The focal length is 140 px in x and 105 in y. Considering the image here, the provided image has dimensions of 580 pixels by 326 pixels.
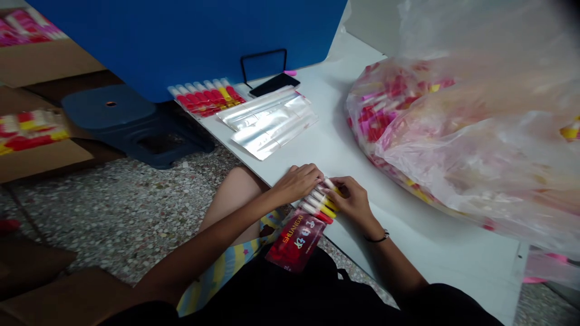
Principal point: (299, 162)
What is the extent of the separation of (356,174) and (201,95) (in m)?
0.44

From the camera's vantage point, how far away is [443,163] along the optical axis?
262 mm

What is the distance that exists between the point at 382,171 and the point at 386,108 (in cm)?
19.5

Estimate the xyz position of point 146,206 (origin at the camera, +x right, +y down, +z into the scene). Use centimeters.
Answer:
(-86.3, 33.1, 80.4)

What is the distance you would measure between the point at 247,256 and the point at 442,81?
61.4 cm

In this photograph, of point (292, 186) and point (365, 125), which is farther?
point (365, 125)

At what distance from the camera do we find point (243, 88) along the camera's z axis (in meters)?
0.41

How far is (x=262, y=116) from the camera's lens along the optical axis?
0.35 metres

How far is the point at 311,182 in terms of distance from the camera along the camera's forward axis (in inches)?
11.08

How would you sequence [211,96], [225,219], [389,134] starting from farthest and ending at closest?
[211,96] → [389,134] → [225,219]

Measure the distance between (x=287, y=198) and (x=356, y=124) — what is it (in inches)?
11.55

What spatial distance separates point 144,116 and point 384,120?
2.721ft

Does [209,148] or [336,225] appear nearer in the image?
[336,225]

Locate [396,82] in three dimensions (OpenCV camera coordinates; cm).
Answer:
(22.5, -24.5, 32.9)

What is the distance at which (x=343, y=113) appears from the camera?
0.45 meters

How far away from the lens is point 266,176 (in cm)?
32.2

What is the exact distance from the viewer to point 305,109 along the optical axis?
0.39 m

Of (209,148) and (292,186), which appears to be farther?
(209,148)

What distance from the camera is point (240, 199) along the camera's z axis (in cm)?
31.9

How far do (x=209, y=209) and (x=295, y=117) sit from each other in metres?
0.36

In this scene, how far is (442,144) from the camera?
0.767 ft

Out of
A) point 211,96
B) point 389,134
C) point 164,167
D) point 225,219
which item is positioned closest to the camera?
point 225,219

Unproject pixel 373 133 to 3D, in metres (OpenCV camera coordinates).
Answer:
(0.175, -0.091, 0.333)
